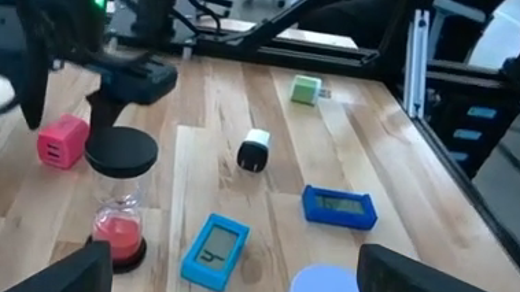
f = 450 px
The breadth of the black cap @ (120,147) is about 1.7 inches.
